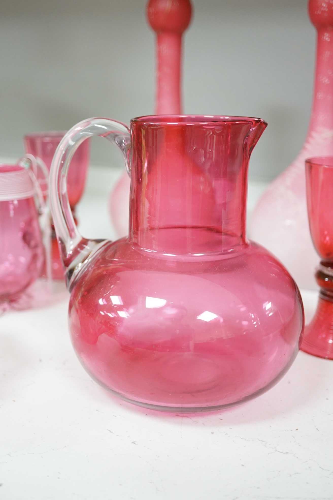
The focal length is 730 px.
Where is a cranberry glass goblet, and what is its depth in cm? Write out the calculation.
Pixel: (74, 179)
Edges: (56, 131), (63, 278)
Apparent span = sqrt((63 - 56)^2 + (278 - 131)^2) = 147 px
Actual span ≈ 12.3 cm
Depth = focal length * actual span / apparent span = 730 * 12.3 / 147 = 61.1 cm
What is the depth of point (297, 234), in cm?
55.1
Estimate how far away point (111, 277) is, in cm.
40.5
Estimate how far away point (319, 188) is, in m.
0.452
